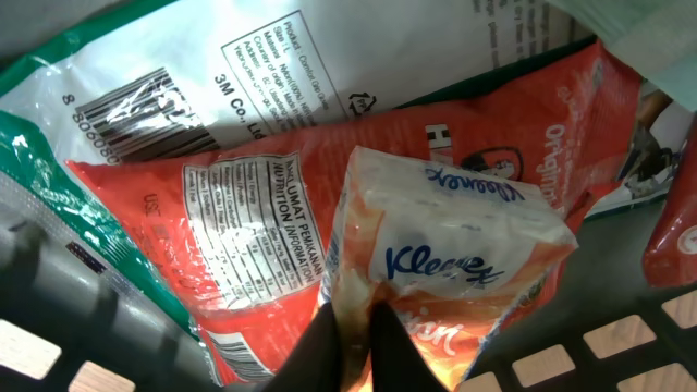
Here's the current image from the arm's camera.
(1) For this image, determine the depth of the Kleenex tissue pack at (457, 261). Report lengths in centimetres. Tell me briefly.
Solution: 7.6 centimeters from the camera.
(2) How far into the scene is the red snack bag at (512, 121), counting from the camera? Report lengths in centimetres. Tell me briefly.
Solution: Looks like 8.6 centimeters.
(3) If you measured straight from the Kleenex tissue pack at (457, 261) to the red snack bag at (512, 121) with a ruler, what would you get? Report lengths in centimetres. Tell me briefly.
Solution: Looks like 3.8 centimeters.
(4) Is pixel (276, 252) or pixel (43, 348) the nearer one? Answer in a sentence.
Solution: Pixel (276, 252) is nearer the lens.
(5) What's the distance to pixel (582, 166) from the camera position? Report lengths in centimetres. Tell me briefly.
Solution: Looks like 10.3 centimeters.
(6) Is distance camera to pixel (370, 132) smaller than 20 centimeters?
Solution: Yes
(7) Work out how far pixel (119, 174) is from pixel (43, 348). Report lengths in centimetres. Tell me briefly.
Solution: approx 9.8 centimeters
(8) What's the depth of pixel (130, 115) in this frame? Report lengths in centimetres. Tell me briefly.
Solution: Estimated at 9.5 centimeters.
